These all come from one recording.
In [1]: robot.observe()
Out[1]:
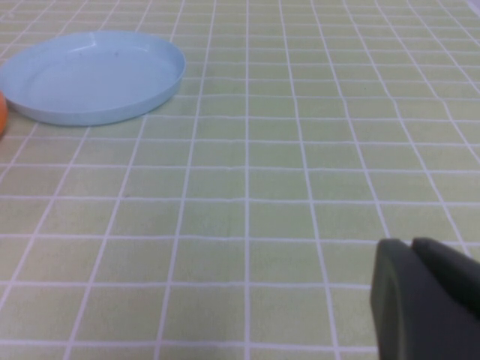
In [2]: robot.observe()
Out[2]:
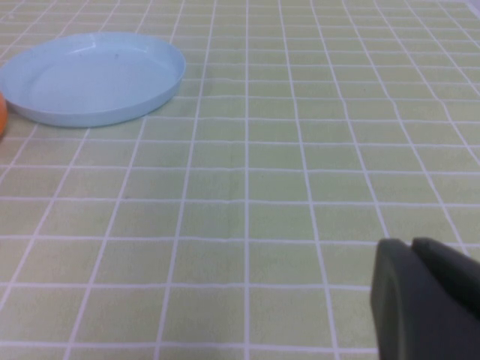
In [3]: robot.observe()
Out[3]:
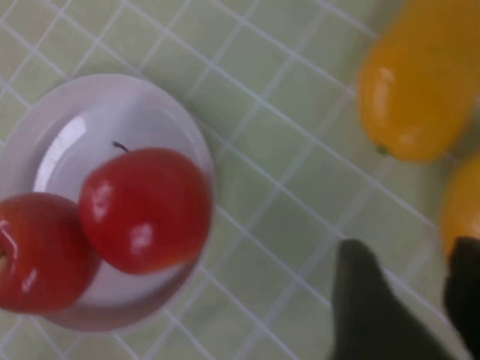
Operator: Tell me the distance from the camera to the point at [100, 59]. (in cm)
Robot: About 35.8 cm
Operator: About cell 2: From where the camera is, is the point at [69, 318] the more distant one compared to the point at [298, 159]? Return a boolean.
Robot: False
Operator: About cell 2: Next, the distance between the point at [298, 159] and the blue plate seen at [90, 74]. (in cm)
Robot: About 23.9 cm
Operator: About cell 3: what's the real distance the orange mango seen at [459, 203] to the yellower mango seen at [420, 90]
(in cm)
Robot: About 6.3 cm
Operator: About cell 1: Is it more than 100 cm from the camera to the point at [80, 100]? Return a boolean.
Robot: False
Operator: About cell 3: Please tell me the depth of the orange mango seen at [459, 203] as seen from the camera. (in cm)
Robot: About 23.8 cm
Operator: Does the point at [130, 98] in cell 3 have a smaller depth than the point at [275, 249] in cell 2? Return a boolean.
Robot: False
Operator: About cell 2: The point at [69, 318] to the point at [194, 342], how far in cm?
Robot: About 7.0 cm
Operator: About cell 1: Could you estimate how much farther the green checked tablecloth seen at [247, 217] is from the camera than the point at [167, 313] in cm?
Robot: About 6.0 cm
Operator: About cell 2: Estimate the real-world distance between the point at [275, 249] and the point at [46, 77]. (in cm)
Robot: About 30.7 cm
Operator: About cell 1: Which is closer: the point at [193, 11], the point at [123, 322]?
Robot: The point at [123, 322]
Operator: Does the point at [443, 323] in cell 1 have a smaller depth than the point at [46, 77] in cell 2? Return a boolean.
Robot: True
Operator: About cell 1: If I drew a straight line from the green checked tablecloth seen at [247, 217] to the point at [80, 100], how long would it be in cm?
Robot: About 21.4 cm
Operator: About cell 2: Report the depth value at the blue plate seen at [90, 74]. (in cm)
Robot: About 46.3 cm
